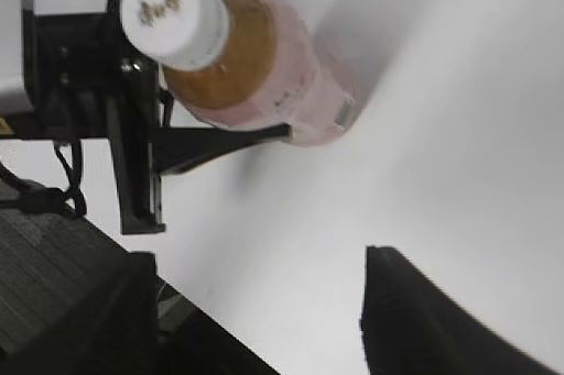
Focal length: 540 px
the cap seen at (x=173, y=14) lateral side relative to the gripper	left
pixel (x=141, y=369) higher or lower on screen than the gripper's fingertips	lower
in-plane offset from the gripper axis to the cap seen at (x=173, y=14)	left: 27 mm and up: 48 mm
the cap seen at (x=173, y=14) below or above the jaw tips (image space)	above
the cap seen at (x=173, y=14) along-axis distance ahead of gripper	84 mm
